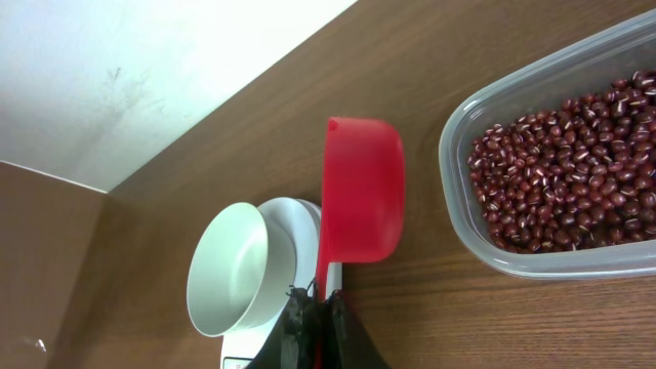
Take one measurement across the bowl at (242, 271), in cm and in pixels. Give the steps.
Real span ≈ 11.1 cm
Edge pixels: (222, 334), (260, 214)
Apparent span = √((260 - 222)² + (334 - 214)²) = 126 px
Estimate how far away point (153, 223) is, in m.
0.672
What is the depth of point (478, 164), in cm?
21.2
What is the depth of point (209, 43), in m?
0.544
